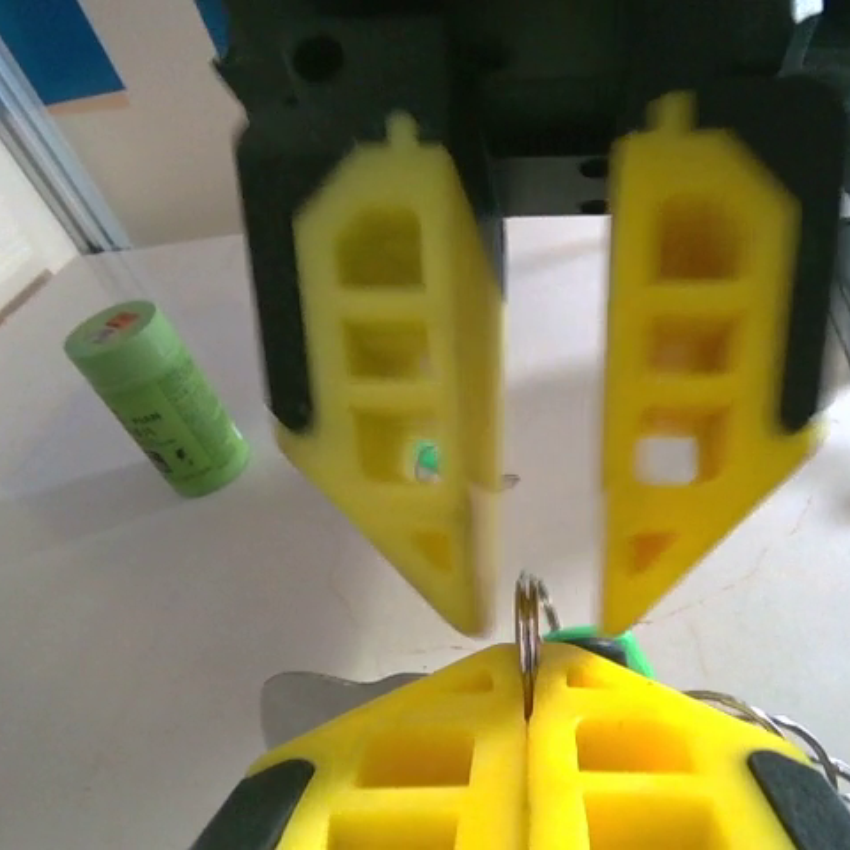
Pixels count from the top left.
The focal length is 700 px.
**By how much, and which way, is the green cylinder off to the side of the gripper?
a. 19.4 centimetres to the right
b. 19.4 centimetres to the left**
b.

**Would the gripper still be short of the green cylinder after advancing 20 centimetres in the direction it points?
a. Yes
b. No**
a.

